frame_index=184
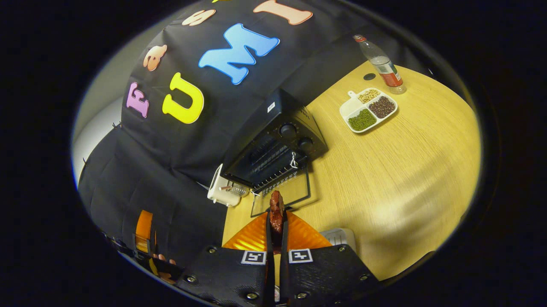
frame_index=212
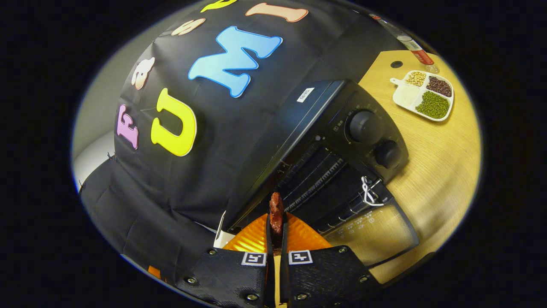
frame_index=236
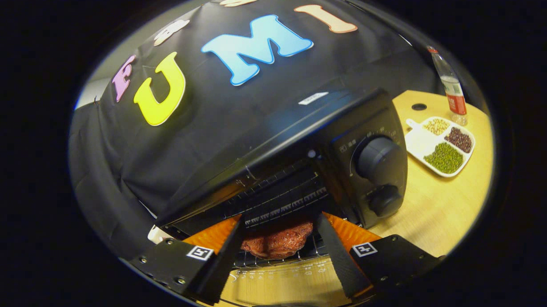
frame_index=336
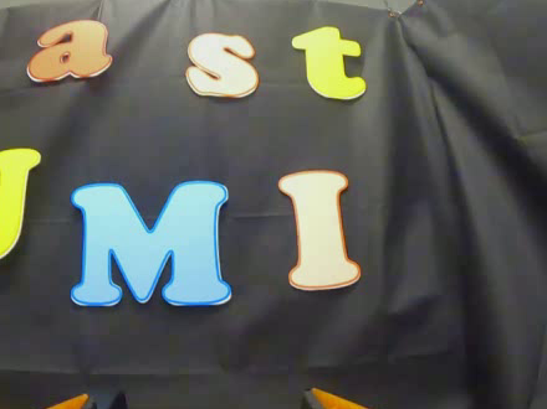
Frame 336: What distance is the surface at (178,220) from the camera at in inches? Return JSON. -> {"estimate_in": 29.9}
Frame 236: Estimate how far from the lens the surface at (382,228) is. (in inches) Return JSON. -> {"estimate_in": 4.9}
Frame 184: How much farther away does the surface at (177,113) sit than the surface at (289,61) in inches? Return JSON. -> {"estimate_in": 7.0}
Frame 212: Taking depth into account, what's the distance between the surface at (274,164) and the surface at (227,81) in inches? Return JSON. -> {"estimate_in": 19.4}
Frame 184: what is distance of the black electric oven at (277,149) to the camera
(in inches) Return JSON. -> {"estimate_in": 20.2}
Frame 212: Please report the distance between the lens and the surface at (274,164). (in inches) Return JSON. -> {"estimate_in": 5.5}
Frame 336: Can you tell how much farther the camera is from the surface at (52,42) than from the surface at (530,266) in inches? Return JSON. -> {"estimate_in": 6.6}
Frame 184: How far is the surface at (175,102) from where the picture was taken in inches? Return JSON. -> {"estimate_in": 23.3}
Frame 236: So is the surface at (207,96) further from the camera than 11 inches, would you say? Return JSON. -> {"estimate": true}
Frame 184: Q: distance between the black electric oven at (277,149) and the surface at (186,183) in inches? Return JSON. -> {"estimate_in": 43.9}
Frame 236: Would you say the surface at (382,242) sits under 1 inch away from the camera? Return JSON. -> {"estimate": false}
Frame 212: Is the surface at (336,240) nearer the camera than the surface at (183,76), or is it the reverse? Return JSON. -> {"estimate": "surface at (336,240)"}
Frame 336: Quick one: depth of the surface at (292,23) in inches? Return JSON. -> {"estimate_in": 38.3}
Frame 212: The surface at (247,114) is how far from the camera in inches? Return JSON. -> {"estimate_in": 20.1}
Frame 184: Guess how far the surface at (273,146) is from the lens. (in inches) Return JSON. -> {"estimate_in": 21.0}
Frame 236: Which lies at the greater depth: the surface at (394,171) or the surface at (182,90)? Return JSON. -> {"estimate": "surface at (182,90)"}
